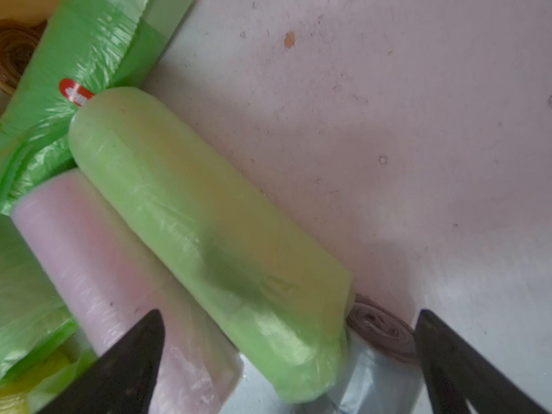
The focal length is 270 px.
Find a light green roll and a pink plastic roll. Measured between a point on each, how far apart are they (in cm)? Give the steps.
Light green roll: pixel (260, 274), depth ≈ 11.1 cm
Pink plastic roll: pixel (111, 279), depth ≈ 12.7 cm
Offset across the image ≈ 7.1 cm
Depth offset = 12.7 - 11.1 = 1.6 cm
Distance = √(offset across the image² + depth offset²) = √(7.1² + 1.6²) = 7.3 cm
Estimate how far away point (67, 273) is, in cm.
12.9
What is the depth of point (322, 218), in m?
0.148
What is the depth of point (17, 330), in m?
0.140
